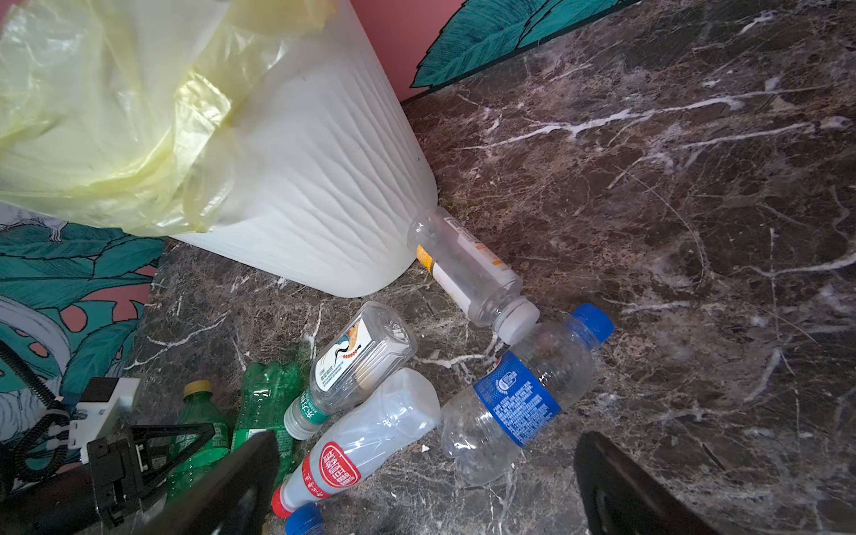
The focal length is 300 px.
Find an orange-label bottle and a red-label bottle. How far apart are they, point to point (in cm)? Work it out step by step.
Orange-label bottle: pixel (467, 273), depth: about 27.1 cm
Red-label bottle: pixel (361, 445), depth: about 26.0 cm
Offset across the image: about 16.7 cm
Depth offset = 27.1 - 26.0 = 1.1 cm
Total distance = sqrt(offset across the image^2 + depth offset^2) = sqrt(16.7^2 + 1.1^2) = 16.7 cm
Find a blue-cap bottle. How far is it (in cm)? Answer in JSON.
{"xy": [518, 398], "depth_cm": 21.9}
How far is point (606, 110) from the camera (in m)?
0.32
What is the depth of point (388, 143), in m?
0.27
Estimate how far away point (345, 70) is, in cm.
20.6
